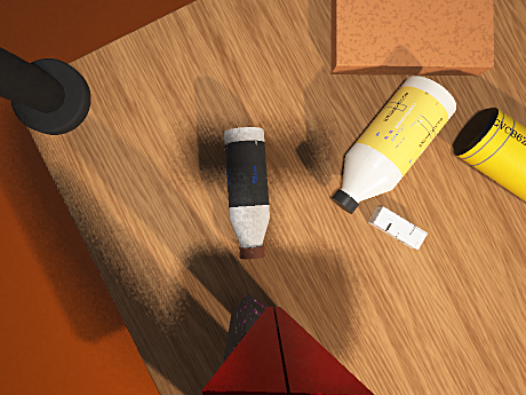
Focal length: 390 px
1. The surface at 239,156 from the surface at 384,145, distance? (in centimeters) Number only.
16
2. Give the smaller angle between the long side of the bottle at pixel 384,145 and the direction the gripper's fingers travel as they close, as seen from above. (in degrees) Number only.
53
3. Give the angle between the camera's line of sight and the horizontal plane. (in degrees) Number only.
88
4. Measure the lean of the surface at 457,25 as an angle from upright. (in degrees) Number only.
90
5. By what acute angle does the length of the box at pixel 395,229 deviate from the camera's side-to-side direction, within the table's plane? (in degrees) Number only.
31
